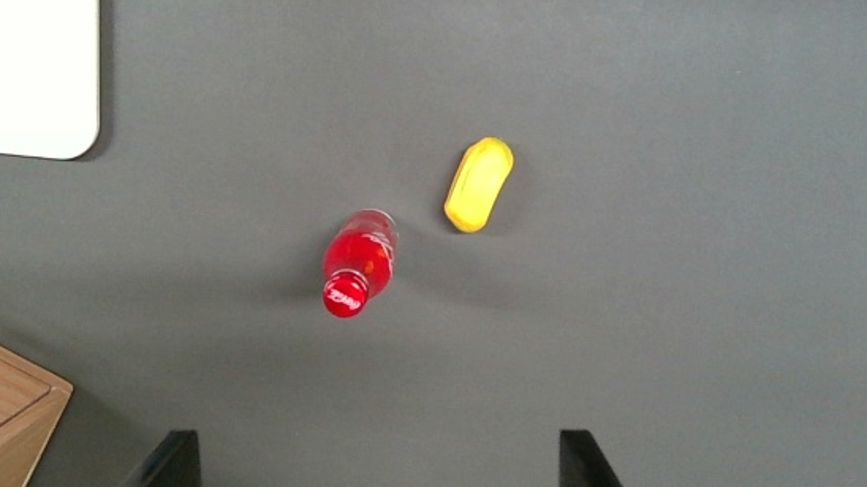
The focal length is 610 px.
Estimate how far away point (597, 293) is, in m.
0.573
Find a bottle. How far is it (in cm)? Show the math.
Location: (359, 255)
Opposite edges: (325, 258), (391, 268)
Apparent span = √((391 − 325)² + (268 − 258)²) = 67 px
Real span ≈ 5.0 cm
Distance = focal length × real span / apparent span = 610 × 5.0 / 67 = 45.5 cm
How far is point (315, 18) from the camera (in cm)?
52.6
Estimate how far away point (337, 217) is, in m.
0.560
